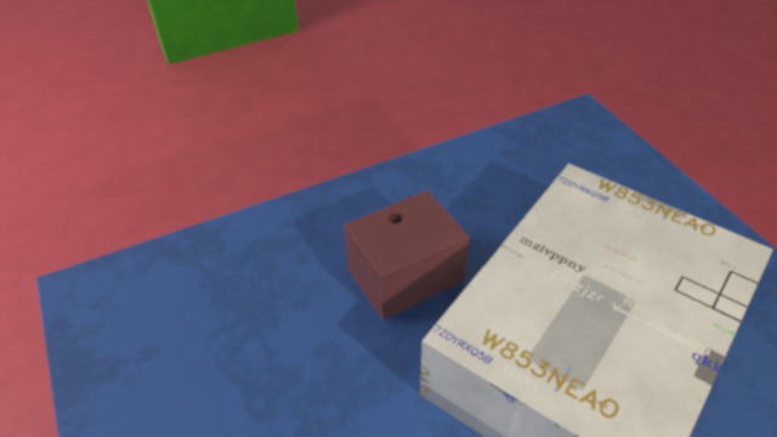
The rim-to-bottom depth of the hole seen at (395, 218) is 0.010 metres.
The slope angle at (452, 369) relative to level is 90°.
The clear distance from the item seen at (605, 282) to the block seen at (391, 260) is 0.032 metres.
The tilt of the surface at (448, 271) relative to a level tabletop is 90°.
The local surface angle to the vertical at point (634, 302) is 90°.
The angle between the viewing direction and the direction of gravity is 44°.
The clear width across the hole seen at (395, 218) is 0.013 metres.
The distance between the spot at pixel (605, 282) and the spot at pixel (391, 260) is 0.164 metres.
